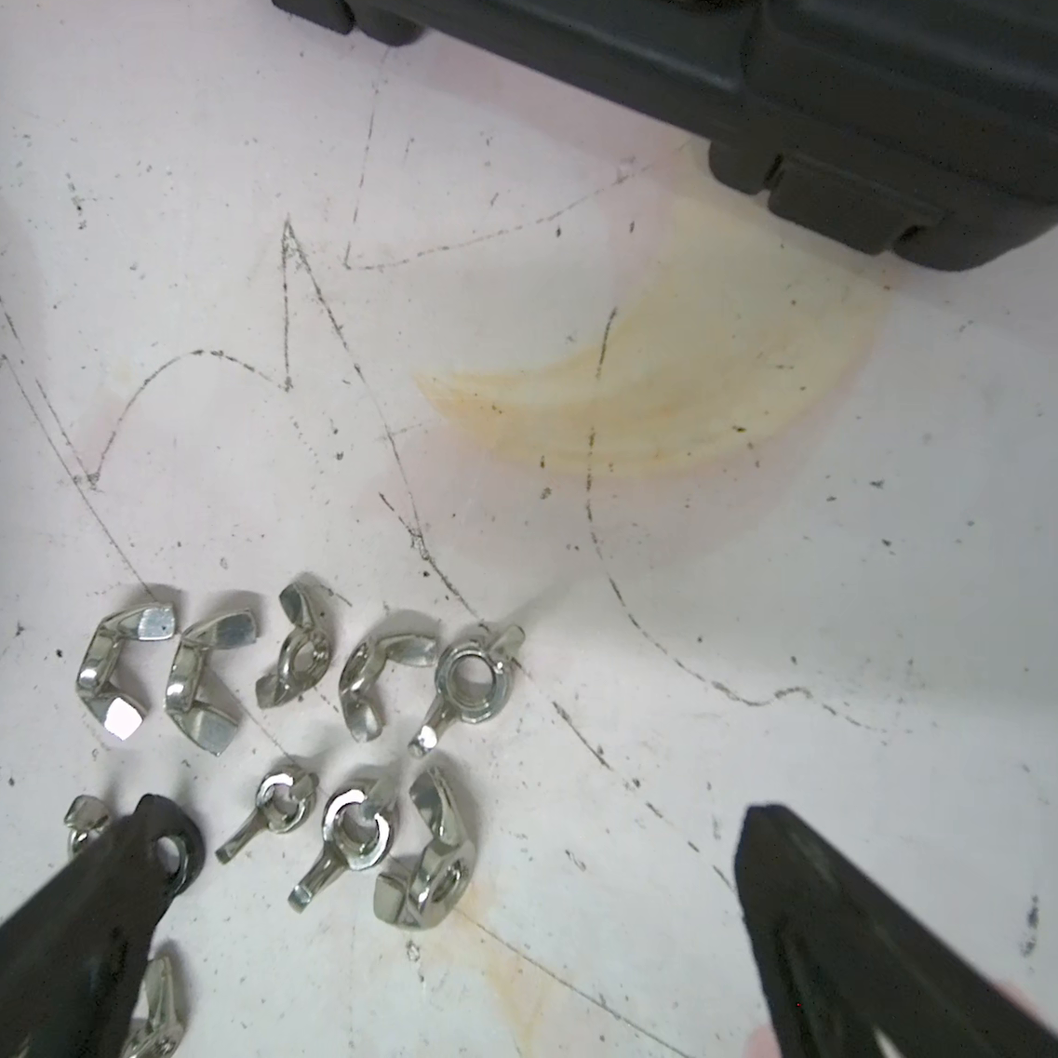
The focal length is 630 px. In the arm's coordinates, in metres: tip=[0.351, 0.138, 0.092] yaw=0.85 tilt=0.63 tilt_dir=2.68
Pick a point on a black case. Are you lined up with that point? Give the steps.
Black case: pixel (940, 90)
Where the gripper would land if it went straight down: (497, 729)
Offset right in the image ≈ 0.083 m
Offset up in the image ≈ 0.115 m
Image right, in the arm's axes = (cos(yaw), sin(yaw)) = (cos(0.85), sin(0.85)) = (0.660, 0.751)
Image up, in the arm's axes = (-sin(yaw), cos(yaw)) = (-0.751, 0.660)
Move = offset right * image right + offset up * image up = 0.083 * (0.660, 0.751) + 0.115 * (-0.751, 0.660) = (-0.032, 0.138) m
New position = tip + move = (0.351, 0.138) + (-0.032, 0.138) = (0.319, 0.276) m
Distance to move = sqrt((-0.032)^2 + 0.138^2) = 0.142 m
Lined up (within 0.02 m)? 0.142 >= 0.02, so no
